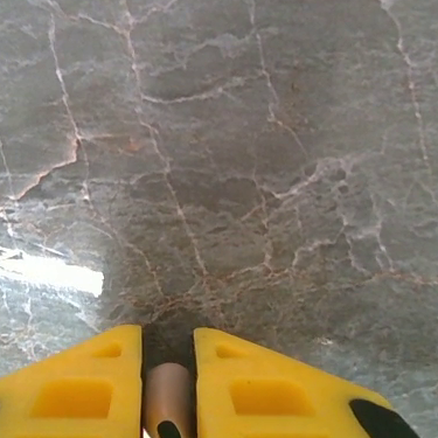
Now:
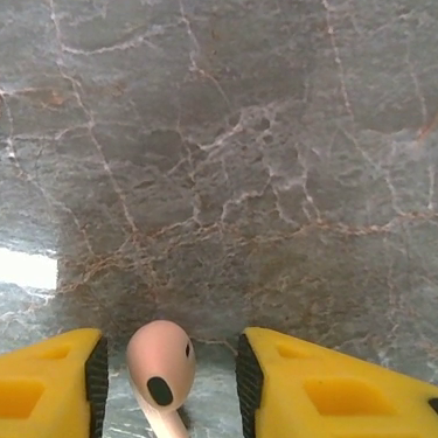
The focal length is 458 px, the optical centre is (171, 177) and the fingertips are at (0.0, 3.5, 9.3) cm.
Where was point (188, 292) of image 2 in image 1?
[256, 335]
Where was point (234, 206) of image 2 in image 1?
[306, 253]
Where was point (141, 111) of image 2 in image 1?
[217, 159]
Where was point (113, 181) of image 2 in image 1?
[186, 226]
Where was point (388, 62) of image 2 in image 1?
out of view
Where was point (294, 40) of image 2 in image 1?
[375, 94]
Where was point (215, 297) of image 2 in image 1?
[282, 340]
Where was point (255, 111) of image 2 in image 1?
[331, 162]
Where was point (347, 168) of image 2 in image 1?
[422, 220]
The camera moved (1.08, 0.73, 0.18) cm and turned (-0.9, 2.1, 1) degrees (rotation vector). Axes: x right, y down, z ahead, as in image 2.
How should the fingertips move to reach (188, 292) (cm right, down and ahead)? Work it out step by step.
In image 1: (256, 335)
Lens distortion: small
Corrected for the turn = (256, 335) rotated by (0.9, -2.1, -1) degrees = (241, 325)
Shift in x = 241 − 188 = 53 px
Pixels from centre = 241 − 171 = 70 px
Depth = (focal length × move right − pixels from centre × move ahead) / shift = (458 × 1.08 − 70 × 0.18) / 53 = (494.64 − 12.6) / 53 = 482.04 / 53 = 9.1 cm
Right of the camera = (x − centre x) × depth / focal length = (188 − 171) × 9.1 / 458 = 0.3 cm
Down from the camera = (y − centre y) × depth / focal length = (292 − 177) × 9.1 / 458 = 2.3 cm
From the fingertips = (right, down, depth) − fingertips = (0.3, 2.3, 9.1) − (0.0, 3.5, 9.3) = (0.3, -1.2, -0.2) cm
Would closing now pinch that exact spot? maybe
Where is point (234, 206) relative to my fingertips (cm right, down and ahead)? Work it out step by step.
In image 1: (306, 253)
Lens distortion: small
Corrected for the turn = (306, 253) rotated by (0.9, -2.1, -1) degrees = (289, 243)
Shift in x = 289 − 234 = 55 px
Pixels from centre = 289 − 171 = 118 px
Depth = (focal length × move right − pixels from centre × move ahead) / shift = (458 × 1.08 − 118 × 0.18) / 55 = (494.64 − 21.24) / 55 = 473.4 / 55 = 8.6 cm
Right of the camera = (x − centre x) × depth / focal length = (234 − 171) × 8.6 / 458 = 1.2 cm
Down from the camera = (y − centre y) × depth / focal length = (206 − 177) × 8.6 / 458 = 0.5 cm
From the fingertips = (right, down, depth) − fingertips = (1.2, 0.5, 8.6) − (0.0, 3.5, 9.3) = (1.2, -3.0, -0.7) cm
Would closing now pinch that exact spot? no
